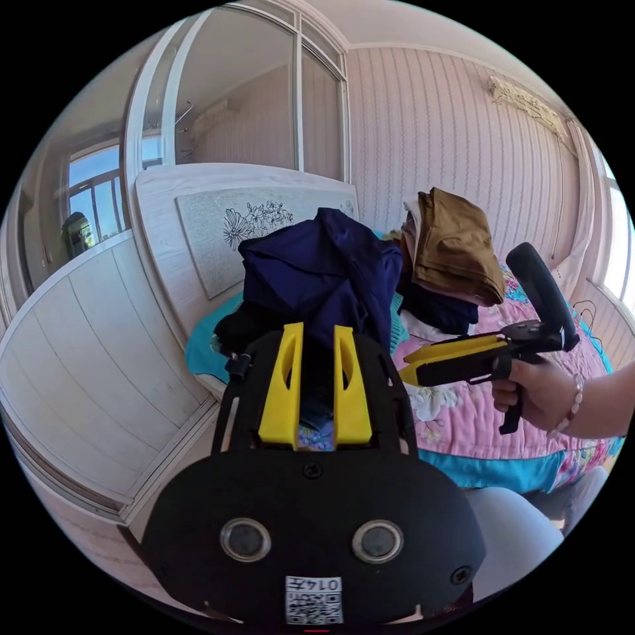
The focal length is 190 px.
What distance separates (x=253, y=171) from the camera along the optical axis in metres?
0.557

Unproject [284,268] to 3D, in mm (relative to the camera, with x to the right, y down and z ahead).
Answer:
(-51, -85, 272)

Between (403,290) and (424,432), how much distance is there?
36.8 centimetres

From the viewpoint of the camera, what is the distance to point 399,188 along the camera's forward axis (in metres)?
1.470

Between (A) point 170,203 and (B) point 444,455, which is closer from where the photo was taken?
(B) point 444,455

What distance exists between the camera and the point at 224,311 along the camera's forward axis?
55.8 centimetres

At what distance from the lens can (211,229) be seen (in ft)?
1.628

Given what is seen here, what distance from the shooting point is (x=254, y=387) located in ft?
0.250

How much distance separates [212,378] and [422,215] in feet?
2.500

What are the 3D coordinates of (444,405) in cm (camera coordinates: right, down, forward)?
(26.8, 17.3, 32.1)

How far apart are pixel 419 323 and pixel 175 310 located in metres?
0.733

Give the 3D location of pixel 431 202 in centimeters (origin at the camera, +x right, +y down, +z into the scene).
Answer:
(33.6, -36.3, 42.5)

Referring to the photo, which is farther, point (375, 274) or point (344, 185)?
point (344, 185)

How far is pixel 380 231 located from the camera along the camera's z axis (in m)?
1.832

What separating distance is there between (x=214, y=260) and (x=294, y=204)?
54.2 centimetres

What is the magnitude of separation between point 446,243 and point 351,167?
72.24 inches

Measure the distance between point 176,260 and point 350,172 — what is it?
1.899 m

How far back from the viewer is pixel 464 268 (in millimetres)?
337

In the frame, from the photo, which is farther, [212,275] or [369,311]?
[212,275]

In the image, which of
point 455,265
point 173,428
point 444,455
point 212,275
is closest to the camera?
point 444,455

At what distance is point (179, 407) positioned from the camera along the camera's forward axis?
0.730 m

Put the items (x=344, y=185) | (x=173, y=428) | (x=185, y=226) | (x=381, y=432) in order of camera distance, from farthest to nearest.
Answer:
(x=344, y=185)
(x=173, y=428)
(x=185, y=226)
(x=381, y=432)

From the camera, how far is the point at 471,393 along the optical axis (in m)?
0.329
